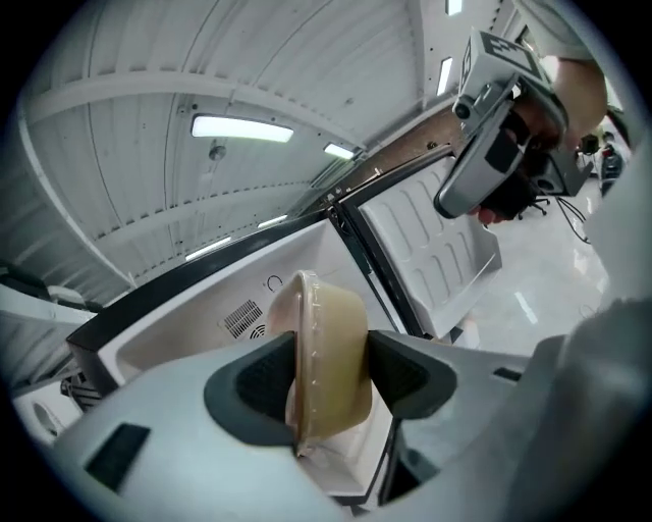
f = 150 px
d(the tan lidded container @ (x=328, y=352), the spot at (x=363, y=175)) = 4820 mm
d(the spot at (x=214, y=211), the spot at (x=365, y=197)) = 3515 mm
d(the spot at (x=442, y=243), the spot at (x=208, y=192)) = 3087 mm
d(the spot at (x=409, y=214), the spot at (x=247, y=124)) = 1705 mm
less depth (the tan lidded container @ (x=328, y=352) vs the spot at (x=208, y=192)) = the tan lidded container @ (x=328, y=352)
